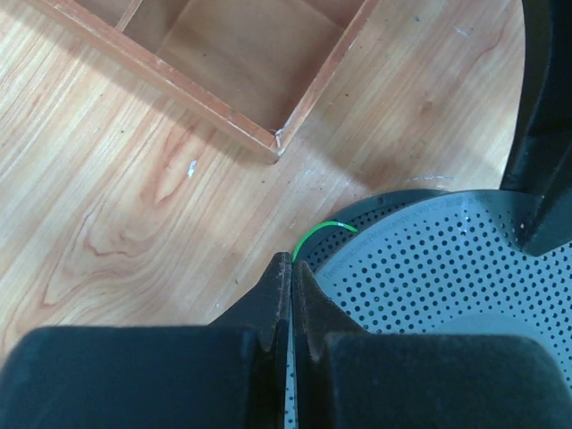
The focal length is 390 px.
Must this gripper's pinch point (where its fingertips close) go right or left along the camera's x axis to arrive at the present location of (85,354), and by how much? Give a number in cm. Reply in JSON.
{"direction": "left", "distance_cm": 2.0}

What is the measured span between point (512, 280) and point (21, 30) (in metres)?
0.275

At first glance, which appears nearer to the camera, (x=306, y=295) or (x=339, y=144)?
(x=306, y=295)

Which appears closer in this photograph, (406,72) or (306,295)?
(306,295)

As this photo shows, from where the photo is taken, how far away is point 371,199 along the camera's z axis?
0.226 metres

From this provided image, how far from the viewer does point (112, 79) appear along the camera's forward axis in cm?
21.3

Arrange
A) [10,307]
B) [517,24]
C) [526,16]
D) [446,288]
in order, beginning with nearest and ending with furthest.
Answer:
[526,16] < [446,288] < [10,307] < [517,24]

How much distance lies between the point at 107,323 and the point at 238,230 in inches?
3.59

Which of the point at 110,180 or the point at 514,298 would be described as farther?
the point at 110,180

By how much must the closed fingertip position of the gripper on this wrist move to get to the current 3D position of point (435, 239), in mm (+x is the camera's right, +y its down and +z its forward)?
(61, -9, 12)

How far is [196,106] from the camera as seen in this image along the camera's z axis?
0.607ft

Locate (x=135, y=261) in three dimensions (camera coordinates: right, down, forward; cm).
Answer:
(-8.5, 2.7, 21.9)

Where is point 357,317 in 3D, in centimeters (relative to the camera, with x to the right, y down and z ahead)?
(3.0, 4.3, 16.1)

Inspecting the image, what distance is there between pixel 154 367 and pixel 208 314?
20.1 centimetres

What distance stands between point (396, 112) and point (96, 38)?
0.161 meters

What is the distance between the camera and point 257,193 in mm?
224

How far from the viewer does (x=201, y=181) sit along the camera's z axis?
0.725 ft

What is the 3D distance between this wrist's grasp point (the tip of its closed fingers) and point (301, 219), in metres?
0.081

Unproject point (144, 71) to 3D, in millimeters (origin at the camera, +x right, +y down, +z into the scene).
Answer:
(-68, -68, 185)

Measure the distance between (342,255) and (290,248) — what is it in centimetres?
7.4

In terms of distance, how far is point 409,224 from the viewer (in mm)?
160

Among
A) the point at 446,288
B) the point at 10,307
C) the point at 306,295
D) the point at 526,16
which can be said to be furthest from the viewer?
the point at 10,307

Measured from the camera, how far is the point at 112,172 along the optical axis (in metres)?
0.216

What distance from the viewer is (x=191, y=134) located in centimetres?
21.9

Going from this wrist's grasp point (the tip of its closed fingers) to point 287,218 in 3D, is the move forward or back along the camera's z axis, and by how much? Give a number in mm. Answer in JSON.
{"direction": "forward", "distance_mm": 78}

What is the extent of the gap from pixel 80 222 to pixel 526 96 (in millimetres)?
221

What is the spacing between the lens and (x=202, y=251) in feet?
0.732
